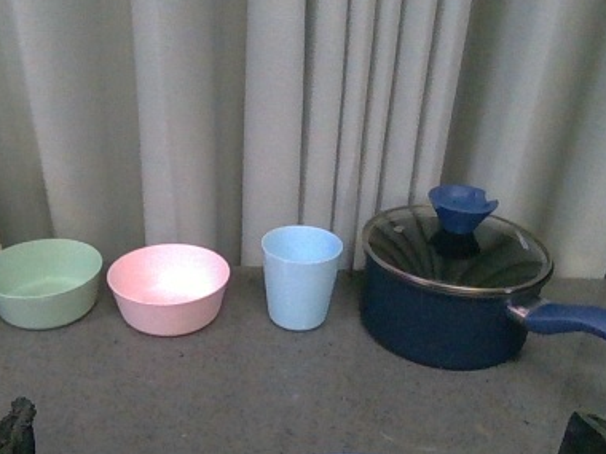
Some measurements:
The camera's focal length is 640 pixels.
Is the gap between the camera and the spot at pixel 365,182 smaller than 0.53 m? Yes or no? No.
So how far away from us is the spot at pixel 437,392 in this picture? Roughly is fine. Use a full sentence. The estimated depth of the spot at pixel 437,392 from the camera is 0.53 m.
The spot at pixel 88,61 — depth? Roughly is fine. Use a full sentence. The camera depth at the spot at pixel 88,61 is 0.62 m.
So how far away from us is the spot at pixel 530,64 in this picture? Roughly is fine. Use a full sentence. From the viewpoint of this photo, the spot at pixel 530,64 is 0.62 m away.
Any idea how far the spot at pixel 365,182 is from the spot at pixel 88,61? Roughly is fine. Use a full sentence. The estimated distance from the spot at pixel 88,61 to the spot at pixel 365,182 is 0.30 m.
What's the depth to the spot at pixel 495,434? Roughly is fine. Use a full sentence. Looking through the camera, the spot at pixel 495,434 is about 0.49 m away.
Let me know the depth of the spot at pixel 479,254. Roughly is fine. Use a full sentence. In this image, the depth of the spot at pixel 479,254 is roughly 0.57 m.
